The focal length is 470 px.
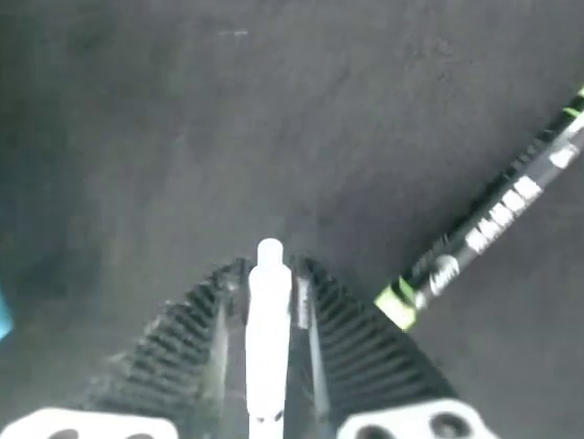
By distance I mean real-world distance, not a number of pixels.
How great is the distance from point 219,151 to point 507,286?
9.9 centimetres

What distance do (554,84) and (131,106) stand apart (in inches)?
4.46

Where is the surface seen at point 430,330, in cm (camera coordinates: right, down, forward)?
(4.6, 3.7, 15.8)

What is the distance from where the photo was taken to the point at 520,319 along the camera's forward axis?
0.155 m

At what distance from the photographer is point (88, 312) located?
159mm

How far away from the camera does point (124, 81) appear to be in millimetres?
127

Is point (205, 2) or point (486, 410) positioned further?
point (486, 410)

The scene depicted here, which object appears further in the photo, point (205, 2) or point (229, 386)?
point (229, 386)

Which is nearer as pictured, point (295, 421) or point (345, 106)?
point (345, 106)

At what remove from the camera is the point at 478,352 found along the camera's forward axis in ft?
0.529

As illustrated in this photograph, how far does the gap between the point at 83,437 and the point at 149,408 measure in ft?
0.037

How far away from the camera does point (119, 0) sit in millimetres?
119

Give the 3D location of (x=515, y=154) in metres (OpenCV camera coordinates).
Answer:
(0.063, -0.018, 0.132)

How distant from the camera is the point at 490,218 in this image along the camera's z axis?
137 mm

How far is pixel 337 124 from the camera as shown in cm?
13.0

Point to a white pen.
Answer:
(268, 374)

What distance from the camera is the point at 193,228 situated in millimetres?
145

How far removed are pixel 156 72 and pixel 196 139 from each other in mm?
20
